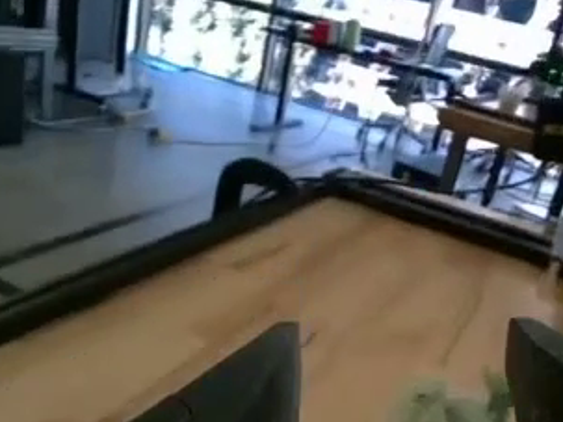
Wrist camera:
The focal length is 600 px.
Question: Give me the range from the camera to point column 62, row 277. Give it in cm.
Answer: Roughly 45.1 cm.

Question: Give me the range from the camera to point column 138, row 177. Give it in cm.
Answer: Roughly 337.1 cm.

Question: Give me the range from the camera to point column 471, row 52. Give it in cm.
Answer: Roughly 434.0 cm.

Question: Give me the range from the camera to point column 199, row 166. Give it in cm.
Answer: Roughly 374.7 cm.

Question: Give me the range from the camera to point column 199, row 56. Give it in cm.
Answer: Roughly 492.7 cm.

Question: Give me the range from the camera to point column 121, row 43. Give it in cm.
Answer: Roughly 466.1 cm.

